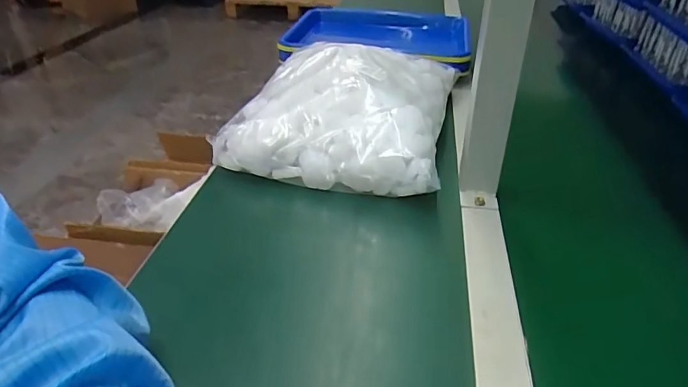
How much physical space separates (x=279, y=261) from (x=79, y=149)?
1.494 meters

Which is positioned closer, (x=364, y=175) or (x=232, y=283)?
(x=364, y=175)

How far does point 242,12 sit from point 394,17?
1768 mm

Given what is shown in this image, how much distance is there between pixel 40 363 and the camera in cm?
24.7

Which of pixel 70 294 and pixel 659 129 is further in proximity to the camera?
pixel 659 129

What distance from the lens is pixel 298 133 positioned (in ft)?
1.768

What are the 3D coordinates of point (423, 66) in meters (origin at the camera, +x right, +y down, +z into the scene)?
(0.113, -0.181, 0.677)

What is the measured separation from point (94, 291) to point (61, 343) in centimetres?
7.6

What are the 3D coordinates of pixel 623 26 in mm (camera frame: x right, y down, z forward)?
(594, -355, 1016)

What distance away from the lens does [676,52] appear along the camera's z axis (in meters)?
0.835

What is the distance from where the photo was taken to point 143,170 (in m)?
0.972

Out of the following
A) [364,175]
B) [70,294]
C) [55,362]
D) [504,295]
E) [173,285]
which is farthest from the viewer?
[173,285]

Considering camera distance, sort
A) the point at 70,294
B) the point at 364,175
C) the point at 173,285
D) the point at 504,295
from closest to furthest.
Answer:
the point at 70,294 < the point at 364,175 < the point at 504,295 < the point at 173,285

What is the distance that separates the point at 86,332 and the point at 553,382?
68.3cm

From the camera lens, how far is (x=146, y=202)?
834mm

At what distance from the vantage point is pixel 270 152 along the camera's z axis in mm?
533

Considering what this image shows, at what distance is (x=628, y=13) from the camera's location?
1.026 metres

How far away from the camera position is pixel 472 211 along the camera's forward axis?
53.3 centimetres

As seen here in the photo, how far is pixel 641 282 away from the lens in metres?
0.669

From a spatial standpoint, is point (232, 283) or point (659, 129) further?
point (659, 129)

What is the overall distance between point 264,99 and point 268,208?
0.145 meters

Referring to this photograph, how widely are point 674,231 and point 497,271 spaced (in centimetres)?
26.0

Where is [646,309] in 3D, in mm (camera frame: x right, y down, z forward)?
(419, 161, 662)
